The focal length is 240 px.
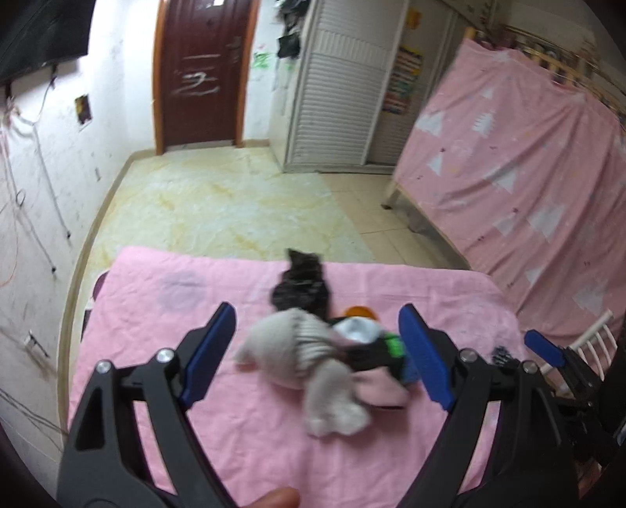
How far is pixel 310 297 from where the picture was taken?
0.219 metres

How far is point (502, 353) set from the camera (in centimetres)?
23.7

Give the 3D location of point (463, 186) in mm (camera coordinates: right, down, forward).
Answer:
(867, -354, 1201)

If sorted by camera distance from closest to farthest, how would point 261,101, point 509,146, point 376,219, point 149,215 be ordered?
point 509,146
point 149,215
point 376,219
point 261,101

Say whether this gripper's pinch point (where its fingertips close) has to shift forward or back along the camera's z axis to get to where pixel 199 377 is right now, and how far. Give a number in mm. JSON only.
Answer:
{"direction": "back", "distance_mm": 64}

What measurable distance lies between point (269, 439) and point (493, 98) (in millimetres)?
1670

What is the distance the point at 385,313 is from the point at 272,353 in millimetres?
150

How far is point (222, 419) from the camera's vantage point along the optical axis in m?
0.149

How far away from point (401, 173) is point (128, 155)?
2.428 meters

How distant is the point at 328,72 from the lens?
4.706 ft

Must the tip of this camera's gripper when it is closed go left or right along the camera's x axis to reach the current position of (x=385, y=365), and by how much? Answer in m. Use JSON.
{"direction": "right", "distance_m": 0.052}

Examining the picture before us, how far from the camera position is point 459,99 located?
3.638 ft

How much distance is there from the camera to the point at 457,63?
1.047 m

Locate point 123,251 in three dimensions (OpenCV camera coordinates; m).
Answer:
(-0.256, 0.005, 0.245)

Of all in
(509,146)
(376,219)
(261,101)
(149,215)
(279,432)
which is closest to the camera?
(279,432)

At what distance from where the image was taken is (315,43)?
4.037 ft

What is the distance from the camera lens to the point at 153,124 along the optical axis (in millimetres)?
1668

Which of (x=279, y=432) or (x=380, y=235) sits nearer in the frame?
(x=279, y=432)

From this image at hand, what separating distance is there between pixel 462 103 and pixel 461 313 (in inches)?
57.66

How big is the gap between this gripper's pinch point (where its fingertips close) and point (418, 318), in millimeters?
57

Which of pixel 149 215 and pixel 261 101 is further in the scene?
pixel 261 101

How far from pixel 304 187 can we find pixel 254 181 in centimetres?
39.6

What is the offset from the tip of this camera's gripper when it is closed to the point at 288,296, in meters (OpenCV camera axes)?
(-0.025, 0.011, 0.088)

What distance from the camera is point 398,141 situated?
7.125 feet

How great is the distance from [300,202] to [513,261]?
56.36 inches

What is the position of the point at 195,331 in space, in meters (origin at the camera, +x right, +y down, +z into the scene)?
(-0.047, 0.033, 0.082)
